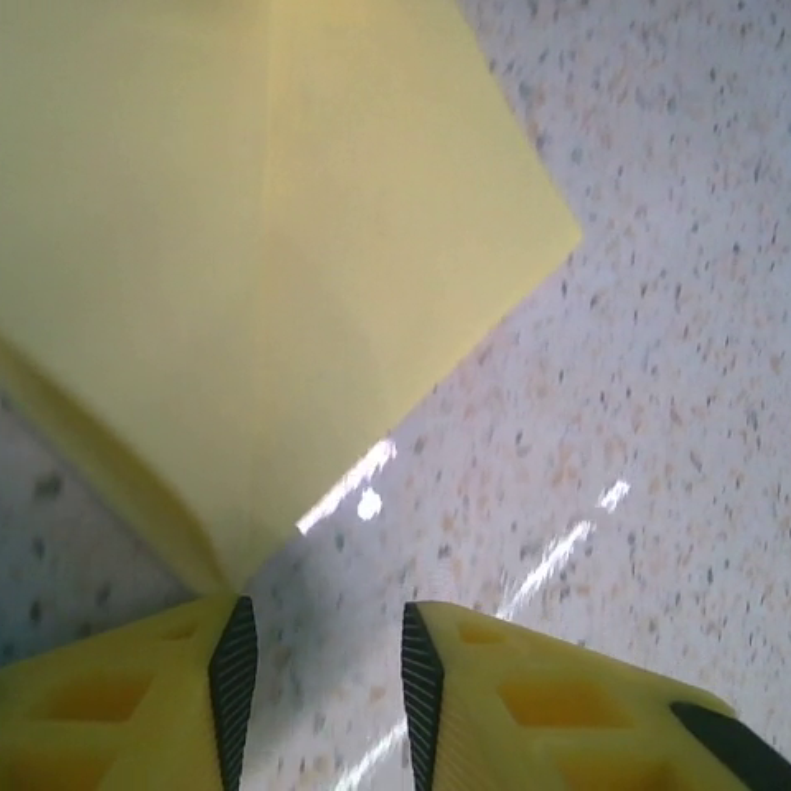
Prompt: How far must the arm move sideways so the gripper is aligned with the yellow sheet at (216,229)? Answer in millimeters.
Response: left by 16 mm

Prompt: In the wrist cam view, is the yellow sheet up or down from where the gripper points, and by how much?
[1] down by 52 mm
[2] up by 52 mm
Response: 2

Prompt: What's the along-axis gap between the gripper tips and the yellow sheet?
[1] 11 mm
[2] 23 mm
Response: 2

